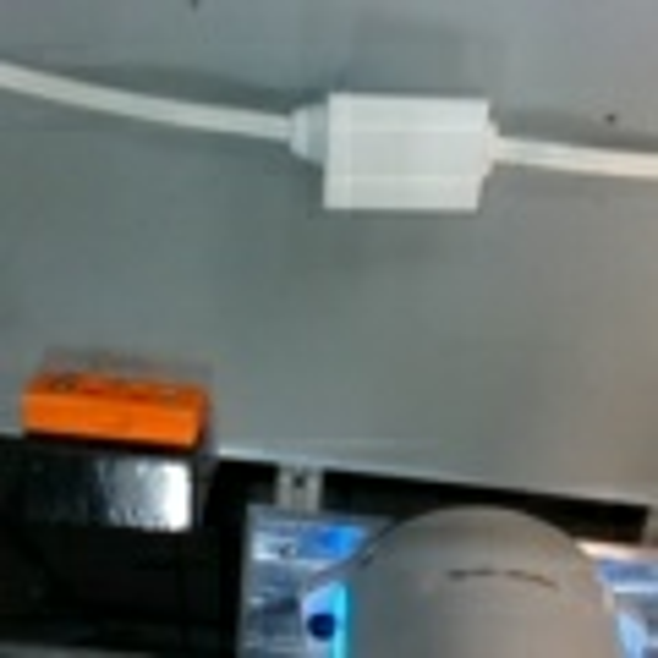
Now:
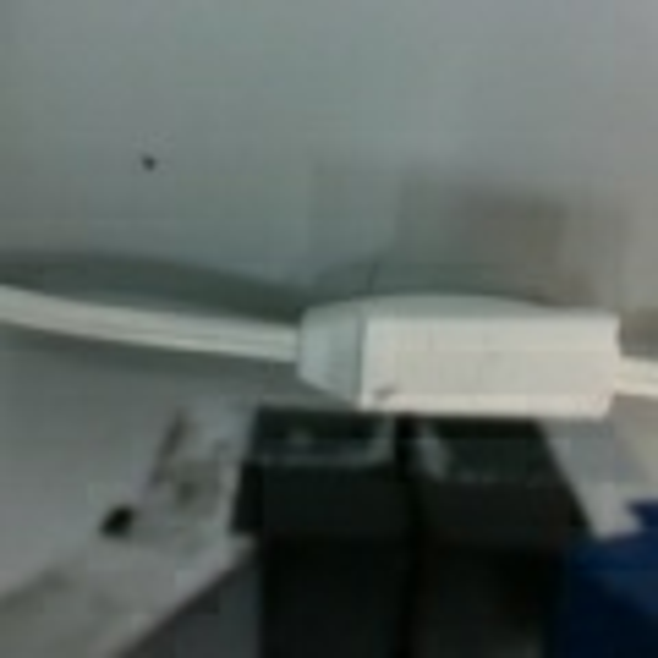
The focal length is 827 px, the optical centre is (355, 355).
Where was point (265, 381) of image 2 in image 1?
[268, 160]
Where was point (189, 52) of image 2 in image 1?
out of view
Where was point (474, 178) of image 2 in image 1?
[404, 14]
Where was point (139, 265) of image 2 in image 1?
[185, 75]
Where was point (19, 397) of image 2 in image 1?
[104, 171]
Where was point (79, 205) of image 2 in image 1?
[145, 32]
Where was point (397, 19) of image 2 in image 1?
out of view
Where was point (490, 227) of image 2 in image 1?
[416, 49]
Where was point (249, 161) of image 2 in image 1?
[257, 1]
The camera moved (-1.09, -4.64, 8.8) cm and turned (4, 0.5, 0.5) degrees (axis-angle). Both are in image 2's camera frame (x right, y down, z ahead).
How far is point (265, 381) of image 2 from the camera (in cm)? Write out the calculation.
Match in image 1: (268, 160)
Lens distortion: small
Without the rotation = (268, 160) rotated by (-4, -0.5, -0.5) degrees = (261, 221)
Disparity in y = 221 - 381 = -160 px
Pixels from centre = 221 - 355 = -134 px
Depth = (focal length * move down - pixels from centre * move ahead) / disparity = (827 * (-4.64) - (-134) * 8.8) / (-160) = (-3837.28 - (-1179.2)) / (-160) = -2658.08 / (-160) = 16.6 cm
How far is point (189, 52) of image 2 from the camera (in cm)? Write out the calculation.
Match in image 1: out of view, so can't triangulate
Estimated depth ≈ 14.8 cm
